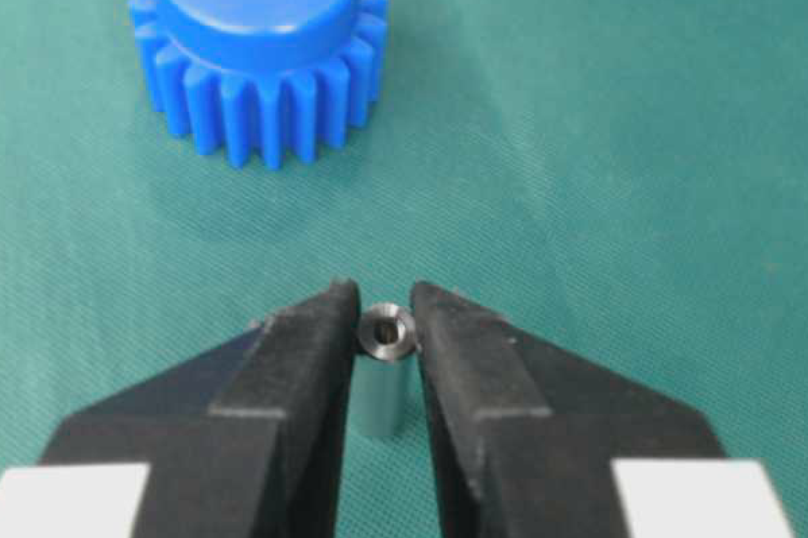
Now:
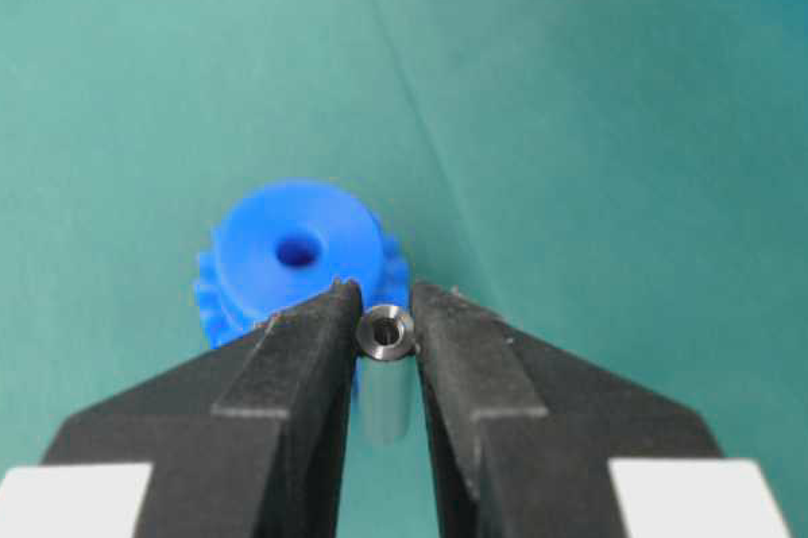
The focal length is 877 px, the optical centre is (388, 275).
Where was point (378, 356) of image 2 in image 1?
moved
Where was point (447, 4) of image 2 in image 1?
out of view
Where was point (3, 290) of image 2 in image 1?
out of view
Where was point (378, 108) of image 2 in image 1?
out of view
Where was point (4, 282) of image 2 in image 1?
out of view
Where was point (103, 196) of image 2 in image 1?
out of view
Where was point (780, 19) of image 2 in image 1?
out of view
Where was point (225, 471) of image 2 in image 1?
on the gripper
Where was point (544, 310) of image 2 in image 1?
[525, 73]
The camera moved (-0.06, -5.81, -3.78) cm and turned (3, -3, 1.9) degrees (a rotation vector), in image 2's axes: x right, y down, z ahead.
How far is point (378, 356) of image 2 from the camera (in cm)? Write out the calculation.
Same point in image 1: it moved, so can't triangulate
Depth ≈ 13.6 cm
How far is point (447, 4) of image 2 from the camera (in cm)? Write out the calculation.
Same point in image 1: out of view, so can't triangulate
Depth ≈ 36.3 cm
